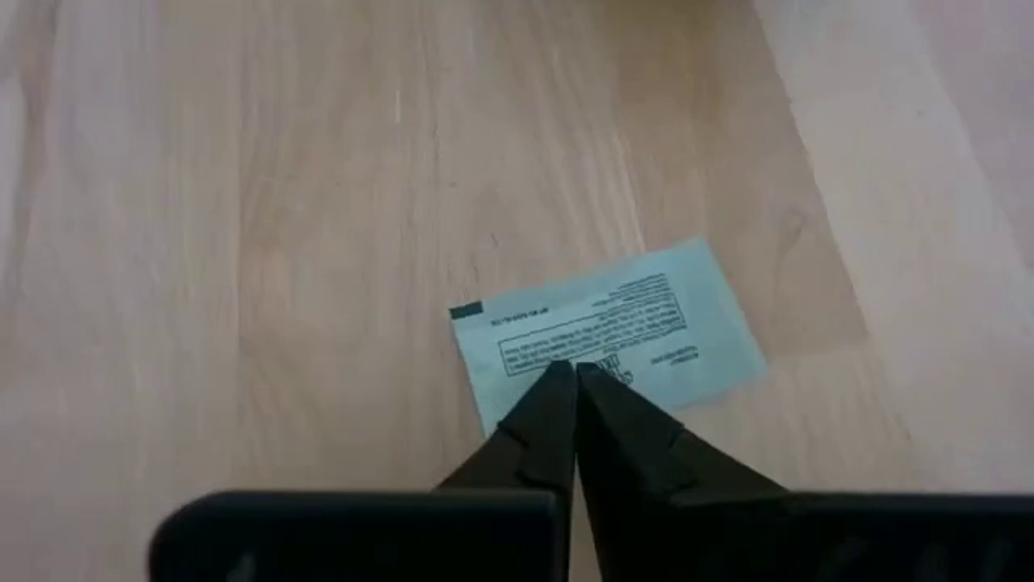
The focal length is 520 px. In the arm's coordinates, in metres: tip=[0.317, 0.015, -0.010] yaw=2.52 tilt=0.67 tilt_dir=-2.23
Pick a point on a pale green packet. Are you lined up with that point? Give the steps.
Pale green packet: pixel (606, 330)
Going straight down, the gripper lands at: (568, 383)
Gap right in the image ≈ 0.009 m
Gap up in the image ≈ 0.011 m
Image right, in the arm's axes = (cos(yaw), sin(yaw)) = (cos(2.52), sin(2.52)) = (-0.813, 0.582)
Image up, in the arm's axes = (-sin(yaw), cos(yaw)) = (-0.582, -0.813)
Move = gap right × image right + gap up × image up = 0.009 × (-0.813, 0.582) + 0.011 × (-0.582, -0.813) = (-0.014, -0.004) m
New position = tip + move = (0.317, 0.015) + (-0.014, -0.004) = (0.303, 0.011) m
Distance to move = √((-0.014)² + (-0.004)²) = 0.015 m
Lined up (within 0.02 m)? 0.015 < 0.02, so yes
